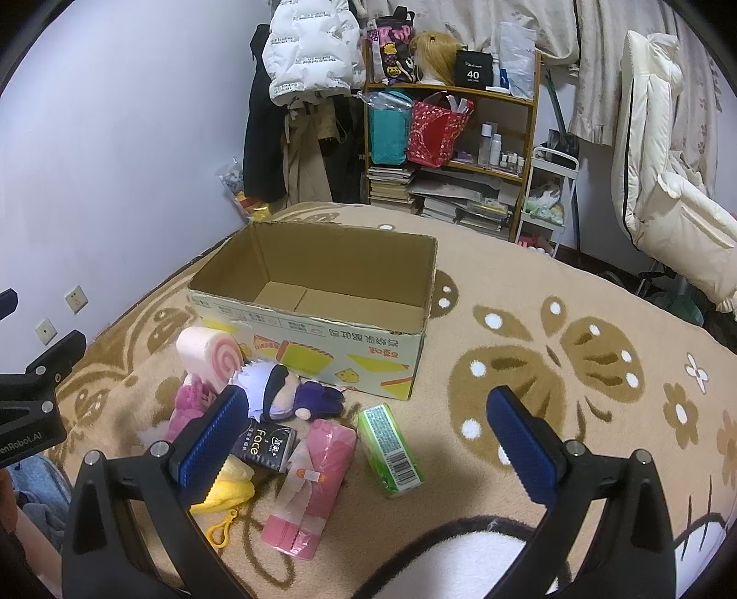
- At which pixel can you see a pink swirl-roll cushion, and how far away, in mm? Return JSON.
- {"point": [210, 357], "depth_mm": 247}
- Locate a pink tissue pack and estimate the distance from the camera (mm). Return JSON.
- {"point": [313, 475], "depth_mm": 211}
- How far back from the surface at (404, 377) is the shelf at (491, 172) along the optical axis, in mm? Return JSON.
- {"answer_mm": 698}
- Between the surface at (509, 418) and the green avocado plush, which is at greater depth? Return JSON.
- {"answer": null}
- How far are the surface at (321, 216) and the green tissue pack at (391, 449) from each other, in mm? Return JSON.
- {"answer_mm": 551}
